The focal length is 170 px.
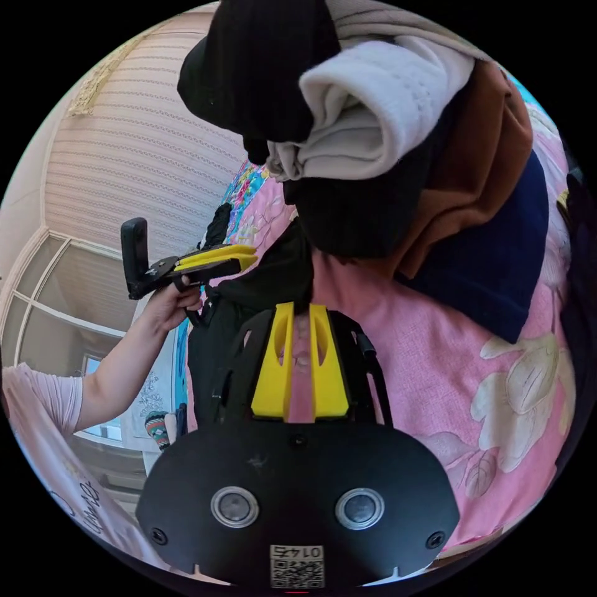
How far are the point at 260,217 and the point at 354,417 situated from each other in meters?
0.391

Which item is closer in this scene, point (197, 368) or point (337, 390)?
point (337, 390)

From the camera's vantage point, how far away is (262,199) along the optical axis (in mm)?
395

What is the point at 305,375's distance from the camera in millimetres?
166

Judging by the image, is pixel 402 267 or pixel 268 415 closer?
pixel 268 415

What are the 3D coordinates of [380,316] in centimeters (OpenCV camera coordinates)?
(6.3, 0.9, 12.5)

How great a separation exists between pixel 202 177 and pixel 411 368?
1.690 meters

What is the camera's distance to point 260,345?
0.085 metres

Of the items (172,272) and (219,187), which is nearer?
(172,272)

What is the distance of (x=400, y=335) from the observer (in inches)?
4.30

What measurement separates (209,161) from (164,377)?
1.696 m

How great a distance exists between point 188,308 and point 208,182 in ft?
4.845

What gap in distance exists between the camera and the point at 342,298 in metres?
0.159

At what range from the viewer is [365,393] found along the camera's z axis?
62 millimetres

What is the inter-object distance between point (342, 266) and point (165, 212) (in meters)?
1.825

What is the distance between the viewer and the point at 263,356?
0.265ft

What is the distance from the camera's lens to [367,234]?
6.6 centimetres

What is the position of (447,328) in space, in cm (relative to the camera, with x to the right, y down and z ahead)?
(9.4, 1.5, 8.6)

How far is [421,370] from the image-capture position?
0.094m

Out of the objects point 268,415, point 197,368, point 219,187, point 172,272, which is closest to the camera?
point 268,415

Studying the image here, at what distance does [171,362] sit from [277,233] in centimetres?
140.6

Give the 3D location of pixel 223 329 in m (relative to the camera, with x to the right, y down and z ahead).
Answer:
(-0.184, 0.062, 0.401)

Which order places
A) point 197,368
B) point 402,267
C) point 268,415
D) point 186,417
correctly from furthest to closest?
1. point 186,417
2. point 197,368
3. point 402,267
4. point 268,415
